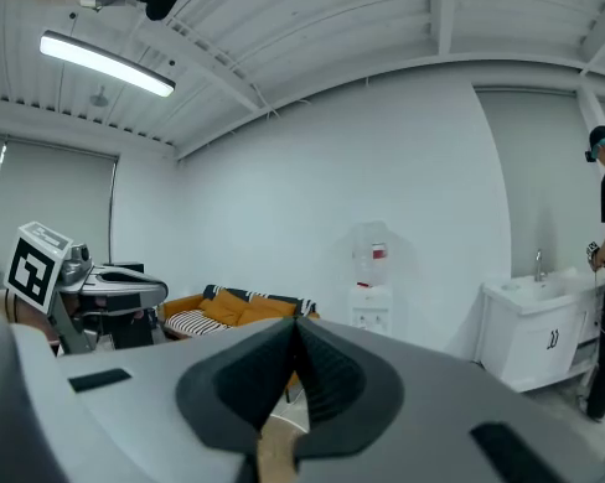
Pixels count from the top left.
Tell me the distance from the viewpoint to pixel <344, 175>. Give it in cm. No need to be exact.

167 cm or so.

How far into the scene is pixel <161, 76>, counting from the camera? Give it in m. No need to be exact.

0.99 m, roughly.

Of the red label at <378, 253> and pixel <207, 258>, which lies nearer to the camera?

The red label at <378, 253> sits closer.

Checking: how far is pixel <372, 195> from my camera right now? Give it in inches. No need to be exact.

61 in, roughly.

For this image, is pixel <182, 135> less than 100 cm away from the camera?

No

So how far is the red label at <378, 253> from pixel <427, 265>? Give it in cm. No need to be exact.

It's about 49 cm.

